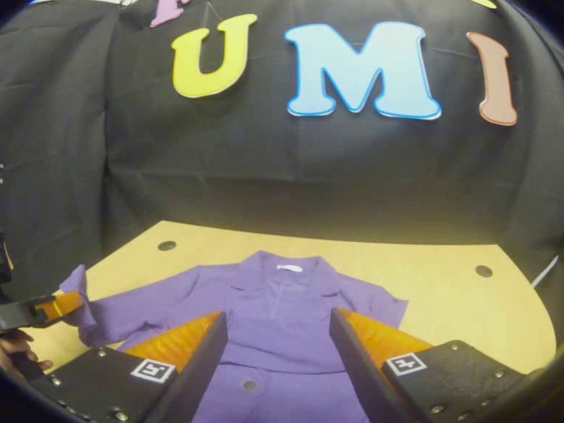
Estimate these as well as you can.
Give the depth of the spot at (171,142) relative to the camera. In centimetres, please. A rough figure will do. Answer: 66 centimetres
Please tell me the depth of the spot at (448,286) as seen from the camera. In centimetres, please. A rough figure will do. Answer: 38 centimetres
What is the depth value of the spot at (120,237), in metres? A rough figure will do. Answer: 0.85 metres
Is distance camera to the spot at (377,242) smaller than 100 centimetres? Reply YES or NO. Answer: YES
